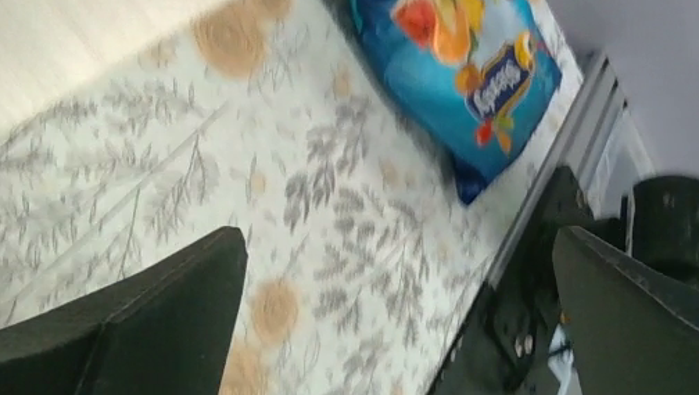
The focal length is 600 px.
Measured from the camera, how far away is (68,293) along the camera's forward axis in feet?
0.789

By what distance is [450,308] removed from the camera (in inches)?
15.56

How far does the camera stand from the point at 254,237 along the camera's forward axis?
11.83 inches

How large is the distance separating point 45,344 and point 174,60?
22.6 centimetres

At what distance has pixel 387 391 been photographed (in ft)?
1.133

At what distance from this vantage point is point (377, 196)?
365mm

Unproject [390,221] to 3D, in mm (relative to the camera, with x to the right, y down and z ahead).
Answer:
(26, 14, 369)

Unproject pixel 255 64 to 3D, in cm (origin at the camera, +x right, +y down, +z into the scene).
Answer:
(-4.9, -7.1, 31.7)

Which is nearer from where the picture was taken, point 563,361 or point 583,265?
point 583,265

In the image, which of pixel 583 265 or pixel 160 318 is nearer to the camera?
pixel 160 318

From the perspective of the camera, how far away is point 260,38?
1.056 feet

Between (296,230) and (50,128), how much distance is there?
0.125 metres

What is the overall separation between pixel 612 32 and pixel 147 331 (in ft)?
2.221

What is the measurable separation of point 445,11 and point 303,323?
211 millimetres

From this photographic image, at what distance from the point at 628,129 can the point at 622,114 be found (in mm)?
21

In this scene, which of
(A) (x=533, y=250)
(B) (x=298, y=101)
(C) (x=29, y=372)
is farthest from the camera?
(A) (x=533, y=250)

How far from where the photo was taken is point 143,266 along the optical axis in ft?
0.856

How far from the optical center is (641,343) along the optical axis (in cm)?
9.3

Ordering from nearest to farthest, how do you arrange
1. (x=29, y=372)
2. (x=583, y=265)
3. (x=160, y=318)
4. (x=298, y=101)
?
(x=29, y=372), (x=160, y=318), (x=583, y=265), (x=298, y=101)

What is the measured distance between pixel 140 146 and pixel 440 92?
19.2 cm

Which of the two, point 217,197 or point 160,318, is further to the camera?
point 217,197

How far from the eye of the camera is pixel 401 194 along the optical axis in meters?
0.379

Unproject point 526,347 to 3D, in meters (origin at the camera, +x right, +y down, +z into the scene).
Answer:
(0.130, 0.109, 0.432)
